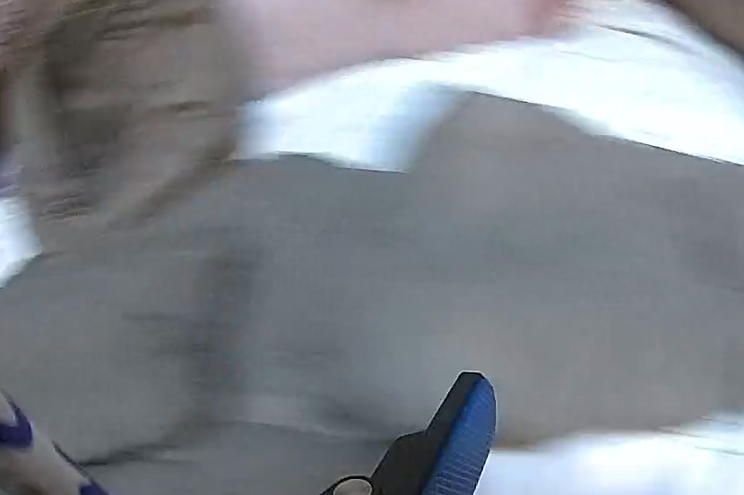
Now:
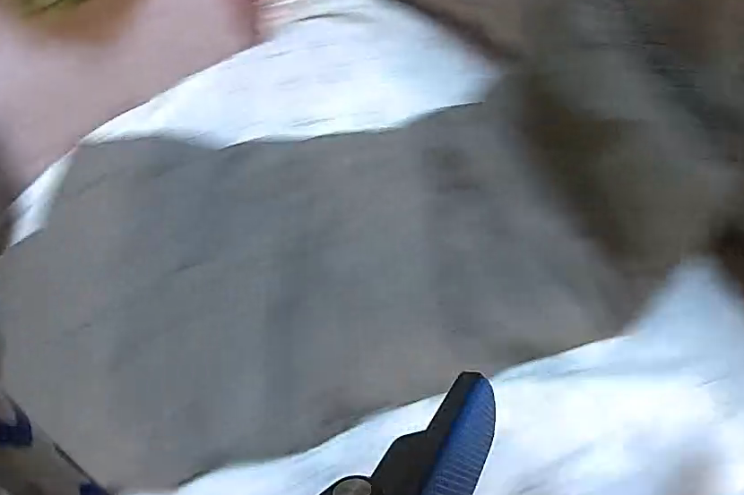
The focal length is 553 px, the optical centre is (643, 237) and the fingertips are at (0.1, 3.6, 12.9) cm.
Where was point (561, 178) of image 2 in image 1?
out of view
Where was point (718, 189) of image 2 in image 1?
out of view
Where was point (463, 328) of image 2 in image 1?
out of view
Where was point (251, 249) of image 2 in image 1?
[663, 244]
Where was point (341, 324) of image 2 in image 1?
out of view
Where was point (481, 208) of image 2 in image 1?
out of view
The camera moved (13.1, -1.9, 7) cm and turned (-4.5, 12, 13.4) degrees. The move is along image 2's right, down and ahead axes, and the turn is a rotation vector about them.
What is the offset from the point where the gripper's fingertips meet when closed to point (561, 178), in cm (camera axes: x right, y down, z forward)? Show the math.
Same point in image 1: out of view, so can't triangulate
Estimated depth ≈ 22.8 cm
Right of the camera = (x − centre x) × depth ÷ focal length = (561 − 643) × 22.8 ÷ 553 = -3.4 cm
Down from the camera = (y − centre y) × depth ÷ focal length = (178 − 237) × 22.8 ÷ 553 = -2.4 cm
From the fingertips = (right, down, depth) − fingertips = (-3.4, -2.4, 22.8) − (0.1, 3.6, 12.9) = (-3.5, -6.0, 9.9) cm
Between the fingers? no
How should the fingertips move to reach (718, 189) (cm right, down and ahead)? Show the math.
Same point in image 1: out of view, so can't triangulate
Estimated depth ≈ 17.5 cm
Right of the camera = (x − centre x) × depth ÷ focal length = (718 − 643) × 17.5 ÷ 553 = 2.4 cm
Down from the camera = (y − centre y) × depth ÷ focal length = (189 − 237) × 17.5 ÷ 553 = -1.5 cm
From the fingertips = (right, down, depth) − fingertips = (2.4, -1.5, 17.5) − (0.1, 3.6, 12.9) = (2.3, -5.1, 4.6) cm
Between the fingers? no
